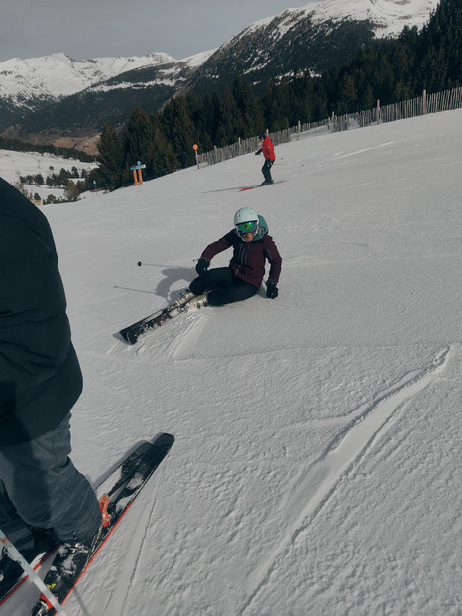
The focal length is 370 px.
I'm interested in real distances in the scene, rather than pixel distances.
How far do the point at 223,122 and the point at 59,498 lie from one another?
37.3 metres

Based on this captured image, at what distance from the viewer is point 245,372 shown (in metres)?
2.97

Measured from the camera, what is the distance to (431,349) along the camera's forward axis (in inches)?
106

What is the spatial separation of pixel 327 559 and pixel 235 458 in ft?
2.41

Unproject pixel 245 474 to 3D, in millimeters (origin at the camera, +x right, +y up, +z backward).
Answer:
(79, -912, -2033)

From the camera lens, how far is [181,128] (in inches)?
1352

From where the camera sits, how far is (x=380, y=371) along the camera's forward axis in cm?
261

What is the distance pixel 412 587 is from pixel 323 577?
33cm

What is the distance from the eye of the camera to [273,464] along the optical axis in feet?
6.76

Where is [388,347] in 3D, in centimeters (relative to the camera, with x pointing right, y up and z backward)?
(121, -31, -287)

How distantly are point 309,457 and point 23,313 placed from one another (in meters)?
1.59

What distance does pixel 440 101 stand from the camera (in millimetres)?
23109

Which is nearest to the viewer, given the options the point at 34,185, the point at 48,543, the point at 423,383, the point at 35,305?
the point at 35,305

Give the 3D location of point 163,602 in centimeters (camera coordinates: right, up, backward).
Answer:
(-28, -122, -154)

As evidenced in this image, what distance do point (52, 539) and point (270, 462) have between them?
1.19m

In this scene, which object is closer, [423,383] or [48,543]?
[48,543]

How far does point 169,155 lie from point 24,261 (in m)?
33.9

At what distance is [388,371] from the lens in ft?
8.47

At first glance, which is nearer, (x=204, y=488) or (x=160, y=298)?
(x=204, y=488)

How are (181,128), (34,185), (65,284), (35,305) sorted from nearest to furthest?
(35,305)
(65,284)
(181,128)
(34,185)

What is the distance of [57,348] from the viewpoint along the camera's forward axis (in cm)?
144

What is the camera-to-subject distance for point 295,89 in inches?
1496

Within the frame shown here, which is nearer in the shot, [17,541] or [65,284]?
[17,541]
